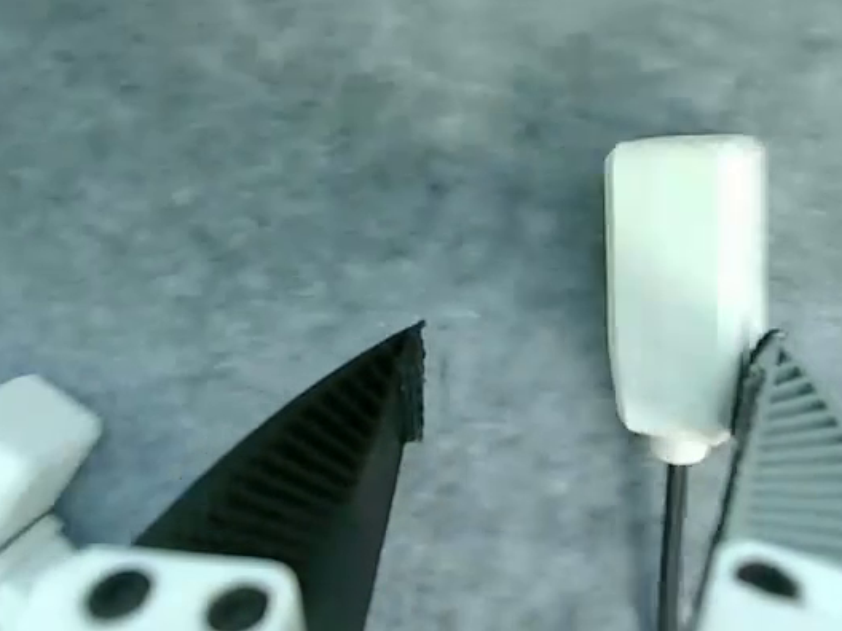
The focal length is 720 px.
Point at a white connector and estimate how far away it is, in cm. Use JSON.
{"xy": [683, 195], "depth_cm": 11.8}
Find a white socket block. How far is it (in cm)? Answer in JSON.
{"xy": [24, 437], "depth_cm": 13.4}
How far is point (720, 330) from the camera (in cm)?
12.0
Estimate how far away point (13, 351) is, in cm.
14.7
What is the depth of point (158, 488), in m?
0.15
